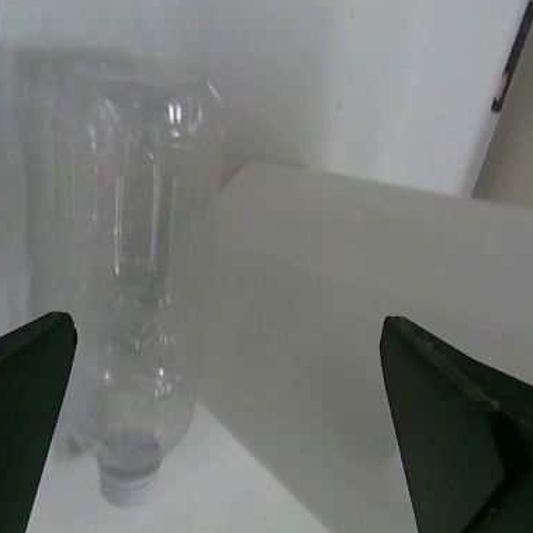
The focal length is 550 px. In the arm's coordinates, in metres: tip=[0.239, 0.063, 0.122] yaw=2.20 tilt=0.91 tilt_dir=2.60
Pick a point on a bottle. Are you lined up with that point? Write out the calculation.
Bottle: pixel (137, 128)
Going straight down, the gripper lands at: (5, 199)
Error right in the image: about 0.065 m
Error up in the image: about 0.011 m
Image right, in the arm's axes = (cos(yaw), sin(yaw)) = (cos(2.20), sin(2.20)) = (-0.589, 0.808)
Image up, in the arm's axes = (-sin(yaw), cos(yaw)) = (-0.808, -0.589)
Move = error right * image right + error up * image up = 0.065 * (-0.589, 0.808) + 0.011 * (-0.808, -0.589) = (-0.047, 0.046) m
Target = tip + move = (0.239, 0.063) + (-0.047, 0.046) = (0.192, 0.109) m
Length of the move = sqrt((-0.047)^2 + 0.046^2) = 0.066 m
Lined up (within 0.02 m)? 0.066 >= 0.02, so no
